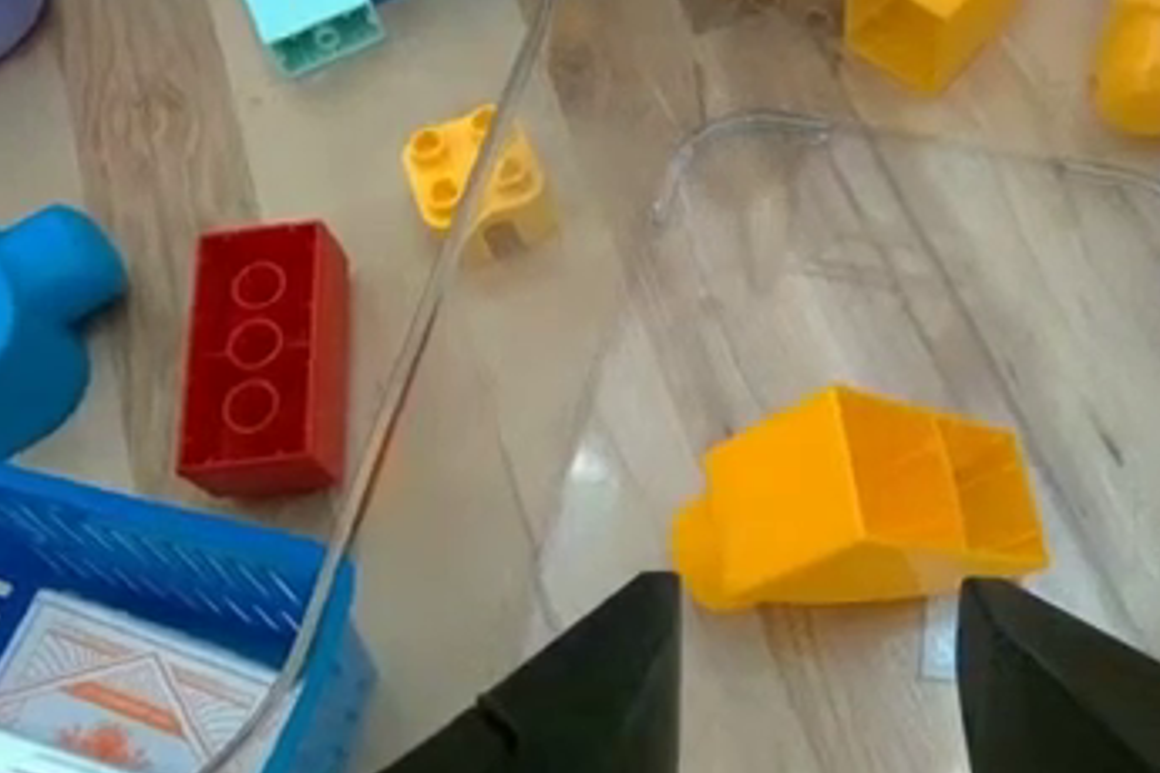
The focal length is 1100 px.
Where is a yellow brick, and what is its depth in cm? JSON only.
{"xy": [862, 505], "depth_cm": 19.9}
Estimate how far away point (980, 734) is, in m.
0.098
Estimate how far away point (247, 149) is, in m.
0.310
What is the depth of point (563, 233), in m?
0.294
